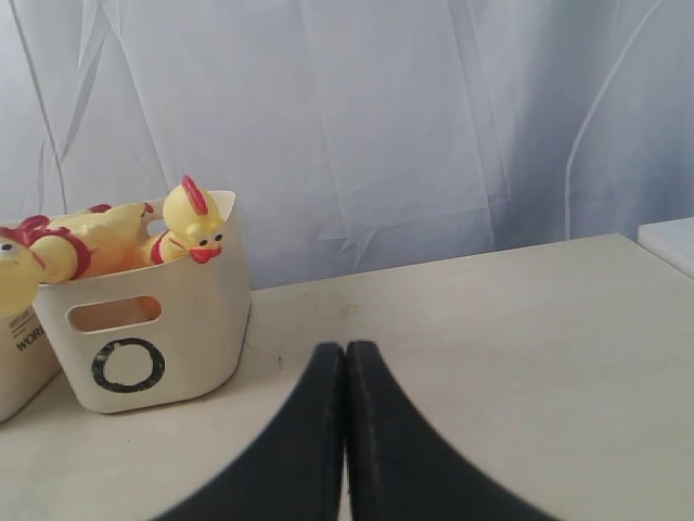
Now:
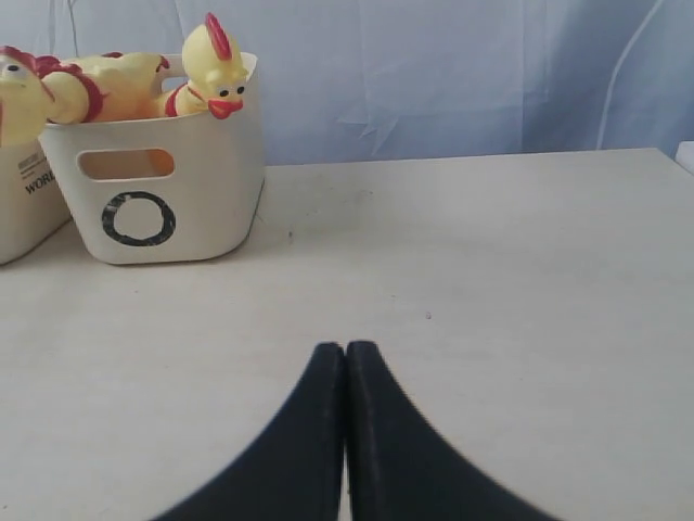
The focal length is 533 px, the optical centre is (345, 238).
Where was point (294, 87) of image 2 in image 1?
[273, 213]
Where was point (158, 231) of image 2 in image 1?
[149, 375]
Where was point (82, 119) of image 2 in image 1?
[72, 277]
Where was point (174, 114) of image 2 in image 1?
[159, 260]
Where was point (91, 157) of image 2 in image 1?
[81, 311]
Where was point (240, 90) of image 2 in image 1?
[218, 238]
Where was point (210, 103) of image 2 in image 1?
[192, 251]
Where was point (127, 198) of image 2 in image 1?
[116, 346]
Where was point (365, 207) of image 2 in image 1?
[352, 323]
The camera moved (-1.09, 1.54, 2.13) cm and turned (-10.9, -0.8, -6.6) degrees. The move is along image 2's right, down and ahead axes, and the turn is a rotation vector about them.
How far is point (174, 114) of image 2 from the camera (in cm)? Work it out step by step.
In image 1: (159, 260)
Lens distortion: small
With the camera's turn undone = (159, 260) rotated by (10.9, 0.8, 6.6) degrees = (169, 137)
Shift in y = 137 - 114 = 23 px
Pixels from centre = 137 - 238 = -101 px
Depth = (focal length × move down - pixels from centre × move ahead) / shift = (533 × 1.54 - (-101) × 2.13) / 23 = (820.82 - (-215.13)) / 23 = 1035.95 / 23 = 45.0 cm
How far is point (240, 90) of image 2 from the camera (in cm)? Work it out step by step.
In image 1: (218, 238)
Lens distortion: small
With the camera's turn undone = (218, 238) rotated by (10.9, 0.8, 6.6) degrees = (230, 121)
Shift in y = 121 - 90 = 31 px
Pixels from centre = 121 - 238 = -117 px
Depth = (focal length × move down - pixels from centre × move ahead) / shift = (533 × 1.54 - (-117) × 2.13) / 31 = (820.82 - (-249.21)) / 31 = 1070.03 / 31 = 34.5 cm
